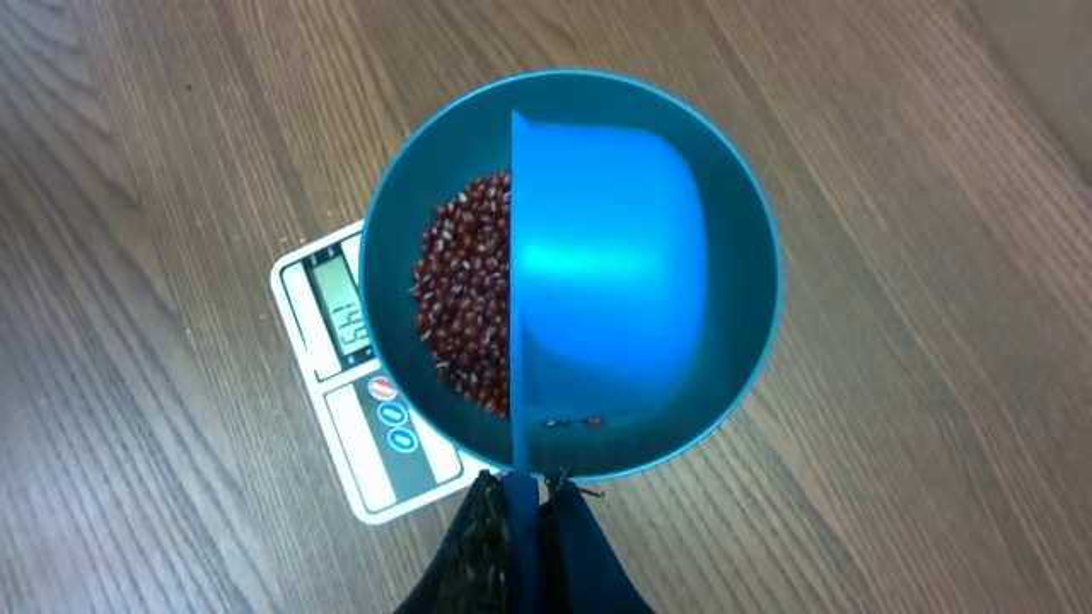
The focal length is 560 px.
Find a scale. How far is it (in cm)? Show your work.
Position in the image: (403, 468)
Opposite edges: (302, 248), (428, 501)
Size in the image = √((428 − 302)² + (501 − 248)²) = 283 px
Real size ≈ 15.3 cm
Depth = focal length × real size ÷ size in the image = 560 × 15.3 ÷ 283 = 30.3 cm
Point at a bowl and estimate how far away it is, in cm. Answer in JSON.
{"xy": [456, 147], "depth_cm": 24.7}
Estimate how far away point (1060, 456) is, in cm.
31.3
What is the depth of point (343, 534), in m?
0.29
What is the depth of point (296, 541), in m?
0.29
